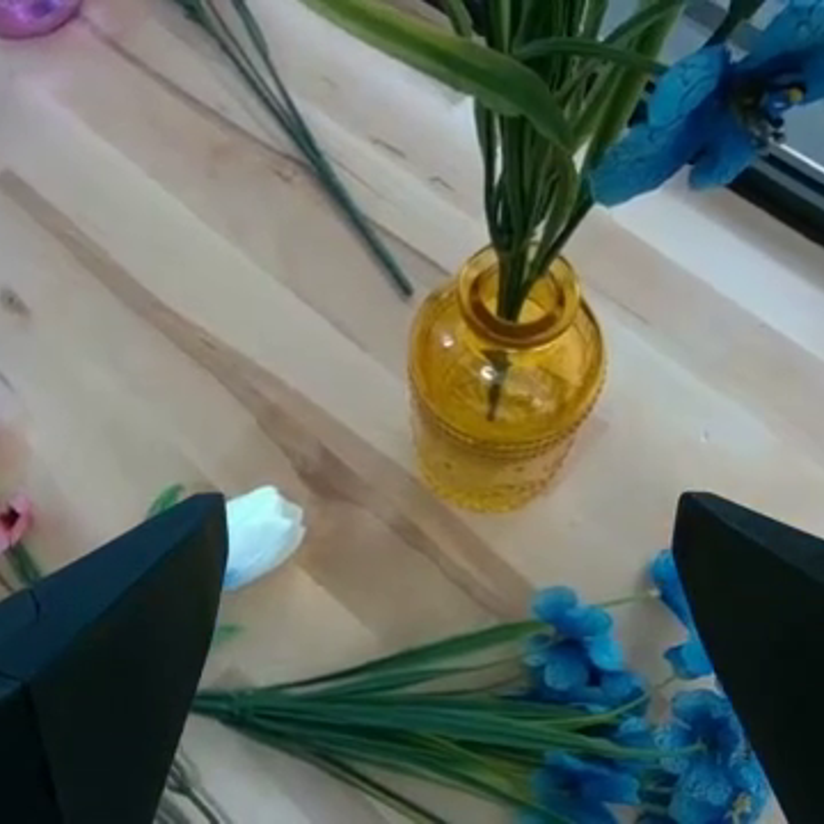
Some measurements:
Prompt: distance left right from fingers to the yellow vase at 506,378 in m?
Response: right: 0.018

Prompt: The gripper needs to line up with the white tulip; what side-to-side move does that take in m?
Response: left: 0.068

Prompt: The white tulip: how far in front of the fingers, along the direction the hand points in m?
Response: 0.163

